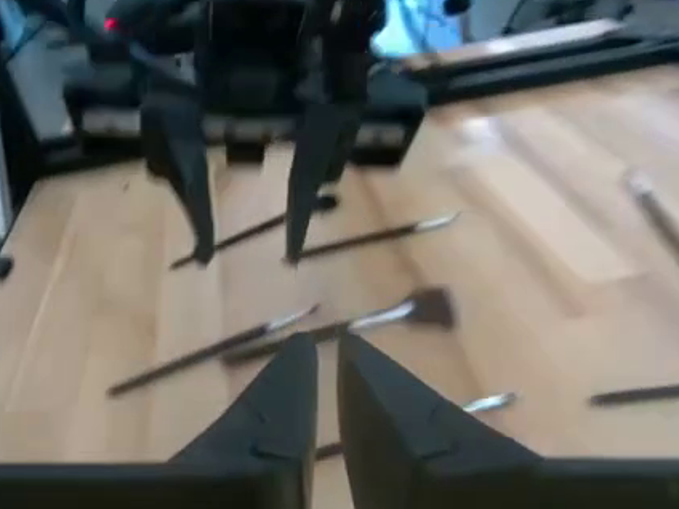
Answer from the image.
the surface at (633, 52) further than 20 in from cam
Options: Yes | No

Yes

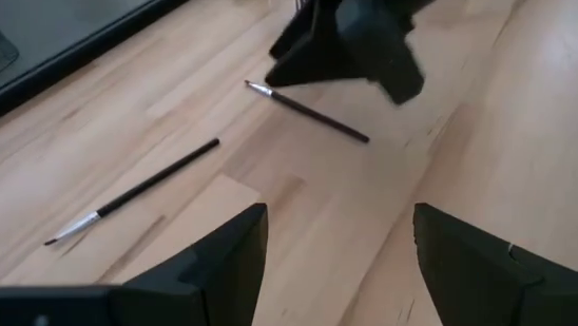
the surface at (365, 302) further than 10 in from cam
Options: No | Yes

No

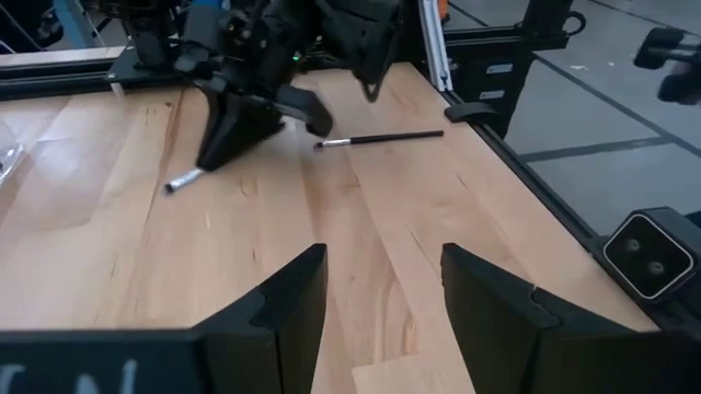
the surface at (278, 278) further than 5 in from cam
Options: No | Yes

No

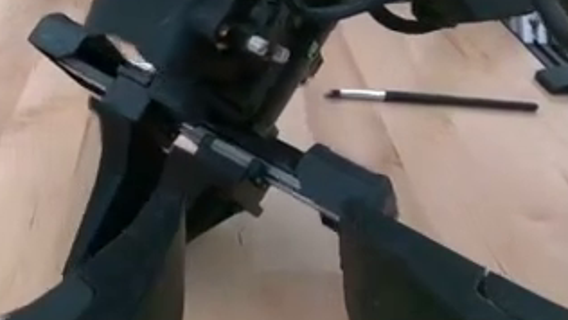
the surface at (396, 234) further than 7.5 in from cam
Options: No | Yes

No

